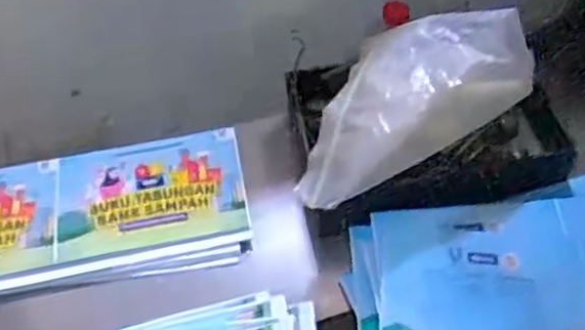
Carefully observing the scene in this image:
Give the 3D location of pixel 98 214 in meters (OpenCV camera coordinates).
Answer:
(-0.159, 0.040, 0.606)

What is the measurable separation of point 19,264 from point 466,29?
0.410 metres

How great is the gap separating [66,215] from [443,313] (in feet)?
1.041

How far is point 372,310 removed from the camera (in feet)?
1.754

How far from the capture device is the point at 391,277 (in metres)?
0.542

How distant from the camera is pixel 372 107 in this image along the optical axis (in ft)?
1.846

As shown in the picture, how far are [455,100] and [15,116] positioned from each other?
0.553m

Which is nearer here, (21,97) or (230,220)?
(230,220)

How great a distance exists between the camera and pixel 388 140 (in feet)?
1.782

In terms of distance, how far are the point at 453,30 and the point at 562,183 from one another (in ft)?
0.568

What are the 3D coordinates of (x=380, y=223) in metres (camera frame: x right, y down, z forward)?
(0.072, 0.047, 0.567)

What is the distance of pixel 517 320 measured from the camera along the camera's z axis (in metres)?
0.524

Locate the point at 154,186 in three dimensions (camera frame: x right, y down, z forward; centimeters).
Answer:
(-11.8, 1.7, 62.2)

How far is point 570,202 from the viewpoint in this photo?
0.595 m

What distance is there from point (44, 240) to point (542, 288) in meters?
0.397

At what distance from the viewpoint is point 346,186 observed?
529 millimetres

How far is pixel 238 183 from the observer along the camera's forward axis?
2.043ft

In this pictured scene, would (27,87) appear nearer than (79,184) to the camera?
No

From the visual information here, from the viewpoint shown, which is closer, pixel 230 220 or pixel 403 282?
pixel 403 282

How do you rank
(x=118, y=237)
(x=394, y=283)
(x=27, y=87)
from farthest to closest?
(x=27, y=87) > (x=118, y=237) > (x=394, y=283)

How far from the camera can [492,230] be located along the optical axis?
57.0cm

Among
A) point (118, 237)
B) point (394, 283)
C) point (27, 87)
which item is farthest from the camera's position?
point (27, 87)

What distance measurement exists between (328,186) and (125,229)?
0.182m
